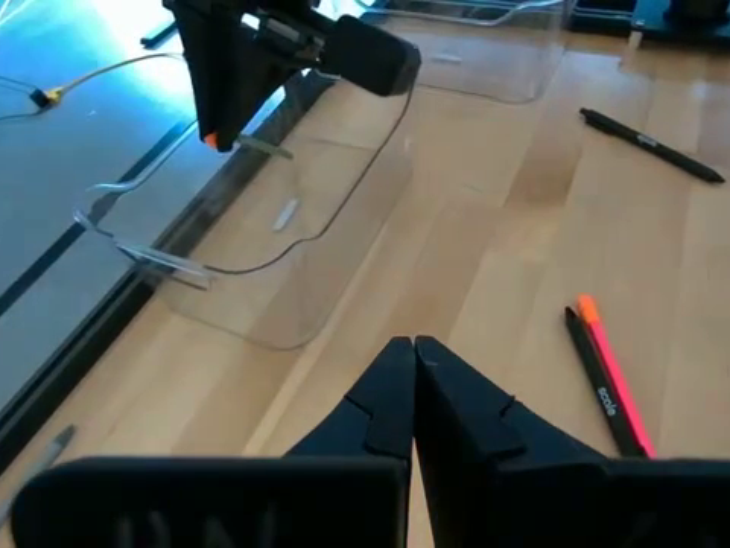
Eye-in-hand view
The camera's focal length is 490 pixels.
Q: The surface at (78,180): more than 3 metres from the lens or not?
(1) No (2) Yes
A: (1)
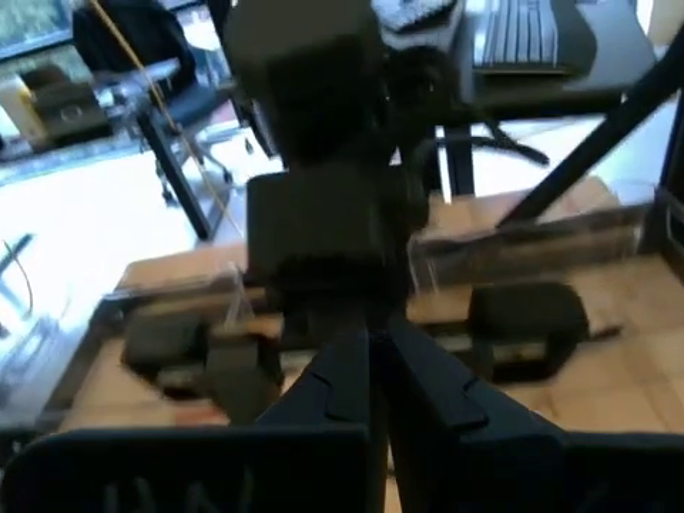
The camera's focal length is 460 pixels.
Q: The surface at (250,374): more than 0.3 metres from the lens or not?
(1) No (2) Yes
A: (1)
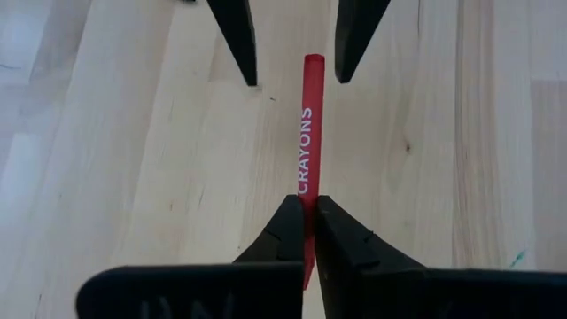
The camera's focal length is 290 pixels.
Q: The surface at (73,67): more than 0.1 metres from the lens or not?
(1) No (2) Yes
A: (2)
